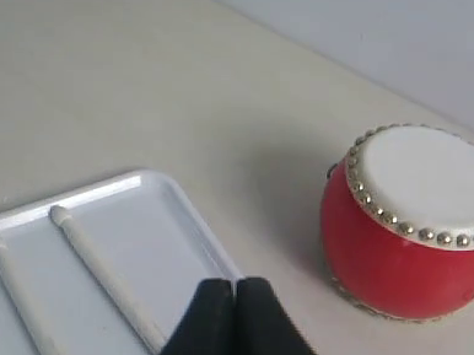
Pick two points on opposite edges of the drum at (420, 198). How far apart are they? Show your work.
Actual size ≈ 14.5 cm
Endpoints: (398, 319), (434, 128)
Size in the image = √((434 − 398)² + (319 − 128)²) = 194 px
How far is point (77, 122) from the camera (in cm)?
58.3
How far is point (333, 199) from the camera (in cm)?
44.9
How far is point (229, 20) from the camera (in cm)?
74.5
